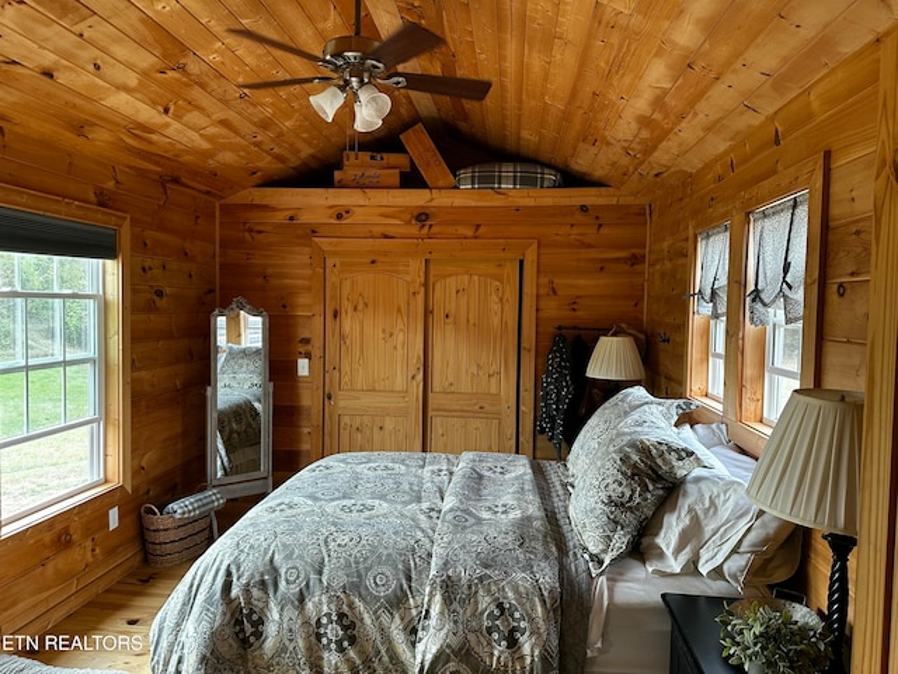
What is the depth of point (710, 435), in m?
2.520
